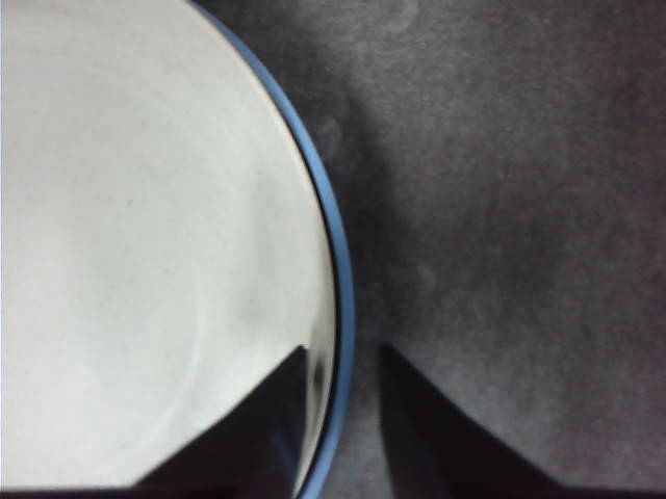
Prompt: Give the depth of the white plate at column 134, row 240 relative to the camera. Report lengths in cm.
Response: 13.9 cm from the camera.

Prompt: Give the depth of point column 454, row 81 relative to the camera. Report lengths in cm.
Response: 13.5 cm from the camera.

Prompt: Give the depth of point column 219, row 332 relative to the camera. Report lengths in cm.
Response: 13.4 cm from the camera.

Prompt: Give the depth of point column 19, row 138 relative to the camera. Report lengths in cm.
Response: 14.4 cm from the camera.

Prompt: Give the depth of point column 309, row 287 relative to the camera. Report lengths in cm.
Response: 12.1 cm from the camera.

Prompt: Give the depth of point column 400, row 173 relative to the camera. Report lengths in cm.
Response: 13.8 cm from the camera.

